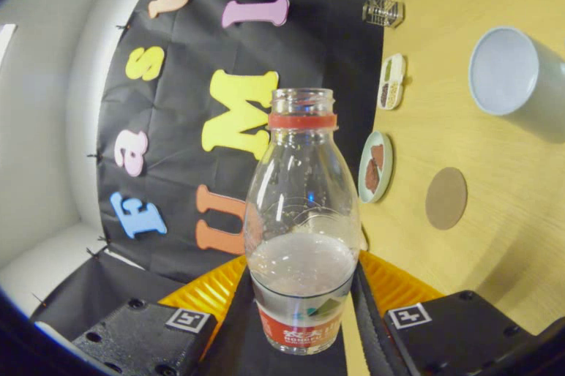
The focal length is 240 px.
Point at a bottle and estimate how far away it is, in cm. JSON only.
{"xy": [303, 217], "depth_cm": 9.6}
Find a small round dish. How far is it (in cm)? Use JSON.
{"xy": [365, 173], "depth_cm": 64.6}
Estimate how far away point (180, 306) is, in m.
0.075
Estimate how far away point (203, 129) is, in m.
0.901
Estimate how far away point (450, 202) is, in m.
0.294
